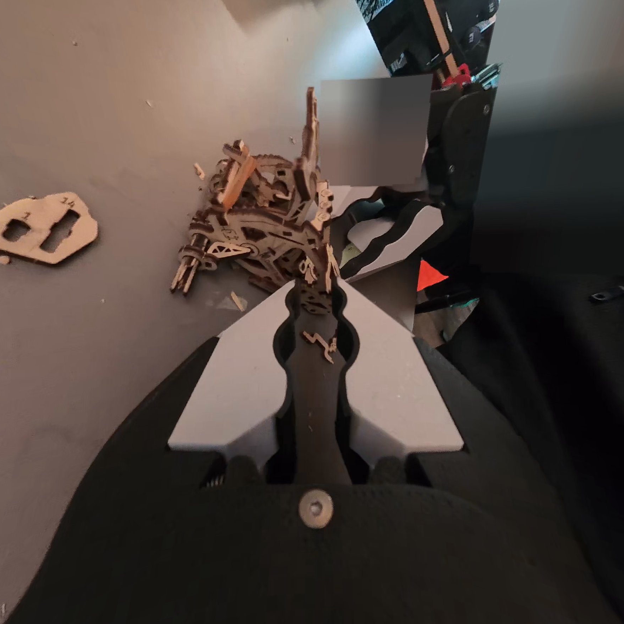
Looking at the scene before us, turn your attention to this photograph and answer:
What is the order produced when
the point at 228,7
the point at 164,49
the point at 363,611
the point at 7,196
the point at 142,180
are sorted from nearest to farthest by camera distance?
the point at 363,611 → the point at 7,196 → the point at 142,180 → the point at 164,49 → the point at 228,7

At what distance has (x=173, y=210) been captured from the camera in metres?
0.137

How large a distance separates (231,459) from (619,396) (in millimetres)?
203

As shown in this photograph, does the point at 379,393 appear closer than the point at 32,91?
Yes

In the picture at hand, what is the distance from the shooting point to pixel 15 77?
104 millimetres

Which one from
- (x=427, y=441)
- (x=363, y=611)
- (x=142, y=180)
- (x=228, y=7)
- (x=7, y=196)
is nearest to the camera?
(x=363, y=611)

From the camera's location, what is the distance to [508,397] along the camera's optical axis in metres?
0.186

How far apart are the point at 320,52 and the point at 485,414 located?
41.9cm

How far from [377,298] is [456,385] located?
0.672ft

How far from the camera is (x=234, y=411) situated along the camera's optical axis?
0.232 ft

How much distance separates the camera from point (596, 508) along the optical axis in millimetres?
138

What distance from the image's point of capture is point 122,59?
5.40 inches

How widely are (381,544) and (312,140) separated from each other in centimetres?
12.5

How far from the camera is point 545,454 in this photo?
6.25 inches

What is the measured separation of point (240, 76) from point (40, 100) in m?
0.140

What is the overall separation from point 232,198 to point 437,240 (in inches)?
6.55

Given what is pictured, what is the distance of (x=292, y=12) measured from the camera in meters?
0.299

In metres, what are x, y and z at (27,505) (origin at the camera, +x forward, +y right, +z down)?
(0.081, -0.079, 0.053)

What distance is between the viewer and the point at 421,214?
0.204 m

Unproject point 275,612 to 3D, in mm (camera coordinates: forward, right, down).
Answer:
(39, -5, 41)

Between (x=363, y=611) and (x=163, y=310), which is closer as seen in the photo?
(x=363, y=611)

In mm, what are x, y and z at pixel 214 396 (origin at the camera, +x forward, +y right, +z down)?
(75, -25, 22)
